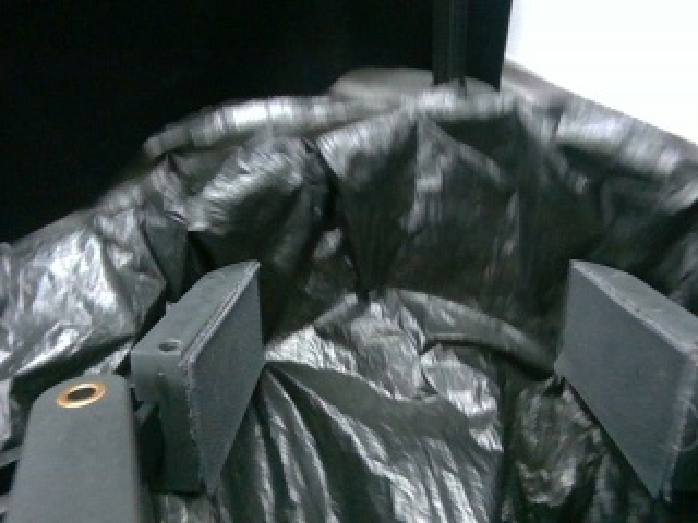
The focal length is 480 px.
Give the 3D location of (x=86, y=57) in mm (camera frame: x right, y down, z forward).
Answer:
(-499, -389, 922)

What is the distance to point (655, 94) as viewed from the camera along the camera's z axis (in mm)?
1366

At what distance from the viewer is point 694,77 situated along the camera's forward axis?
1255 millimetres

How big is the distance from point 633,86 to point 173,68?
51.80 inches

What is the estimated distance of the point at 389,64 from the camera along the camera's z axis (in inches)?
60.65

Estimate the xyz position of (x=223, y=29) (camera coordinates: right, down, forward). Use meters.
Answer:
(-0.285, -0.531, 1.091)

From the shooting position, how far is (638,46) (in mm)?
1337

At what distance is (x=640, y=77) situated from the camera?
54.19 inches

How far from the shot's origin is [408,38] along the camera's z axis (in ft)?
4.85

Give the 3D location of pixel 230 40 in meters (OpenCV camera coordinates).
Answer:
(-0.275, -0.516, 1.114)

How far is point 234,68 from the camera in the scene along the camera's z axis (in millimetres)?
1153

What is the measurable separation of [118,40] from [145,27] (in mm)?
60

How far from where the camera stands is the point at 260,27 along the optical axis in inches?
45.52

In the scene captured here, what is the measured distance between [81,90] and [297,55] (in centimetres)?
55.1

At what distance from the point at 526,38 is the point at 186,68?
1196mm

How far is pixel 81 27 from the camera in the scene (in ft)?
2.94
